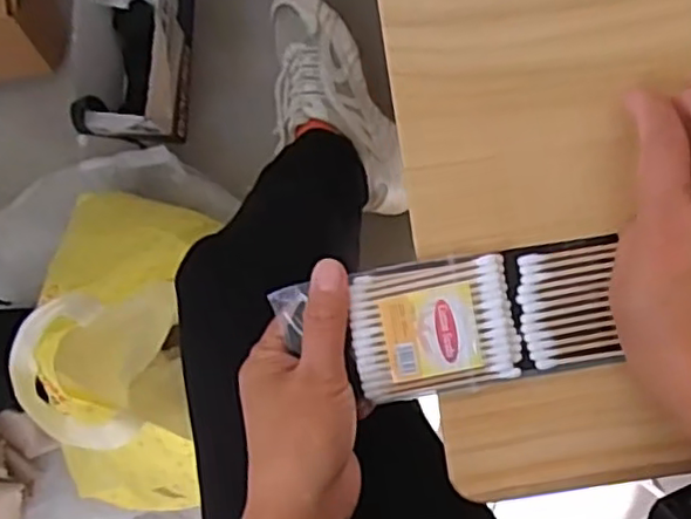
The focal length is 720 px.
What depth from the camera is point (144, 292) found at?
23.77 inches

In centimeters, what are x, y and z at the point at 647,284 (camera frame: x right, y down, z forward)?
(13.1, 1.1, 30.2)

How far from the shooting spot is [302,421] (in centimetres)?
30.9

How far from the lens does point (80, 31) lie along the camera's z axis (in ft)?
2.887

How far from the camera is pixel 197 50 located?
3.114ft

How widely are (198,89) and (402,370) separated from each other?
688 mm

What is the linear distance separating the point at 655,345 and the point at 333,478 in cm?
15.3

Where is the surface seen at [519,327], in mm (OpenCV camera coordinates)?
(84, 34, 335)

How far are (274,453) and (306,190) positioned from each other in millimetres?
373

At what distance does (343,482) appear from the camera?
32.1 cm

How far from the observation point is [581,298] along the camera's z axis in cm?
33.1

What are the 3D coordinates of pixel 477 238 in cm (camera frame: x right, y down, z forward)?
(6.4, -0.8, 34.4)

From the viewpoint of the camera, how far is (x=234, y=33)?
937 mm

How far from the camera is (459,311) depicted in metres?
0.333

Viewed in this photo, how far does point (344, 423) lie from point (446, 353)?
58 millimetres

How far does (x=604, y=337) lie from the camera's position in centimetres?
32.5

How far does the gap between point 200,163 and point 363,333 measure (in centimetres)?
64.5
